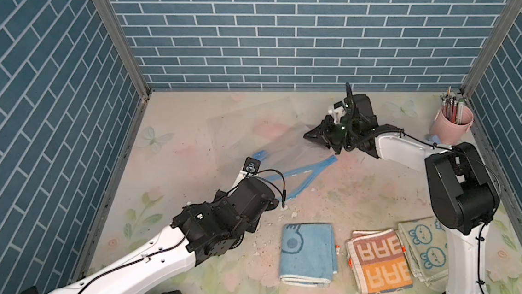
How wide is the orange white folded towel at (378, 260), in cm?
14.2
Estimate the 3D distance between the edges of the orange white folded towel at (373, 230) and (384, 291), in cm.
14.4
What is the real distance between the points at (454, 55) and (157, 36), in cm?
99.5
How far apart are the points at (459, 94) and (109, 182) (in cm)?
124.6
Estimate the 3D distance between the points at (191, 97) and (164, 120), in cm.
13.7
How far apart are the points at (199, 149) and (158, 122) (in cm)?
18.9
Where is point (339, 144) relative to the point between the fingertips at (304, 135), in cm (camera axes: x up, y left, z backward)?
-1.8, -9.2, 8.8
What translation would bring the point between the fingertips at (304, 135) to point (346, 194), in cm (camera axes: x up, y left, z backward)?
-16.8, -12.3, 0.2
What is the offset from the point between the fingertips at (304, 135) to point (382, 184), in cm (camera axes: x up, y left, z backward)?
-14.5, -23.1, -2.0
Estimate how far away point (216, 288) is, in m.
0.814
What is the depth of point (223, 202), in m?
0.585
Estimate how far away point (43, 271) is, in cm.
76.3
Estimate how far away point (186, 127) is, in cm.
112.7
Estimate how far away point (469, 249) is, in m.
0.593
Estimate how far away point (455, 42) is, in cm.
111.7
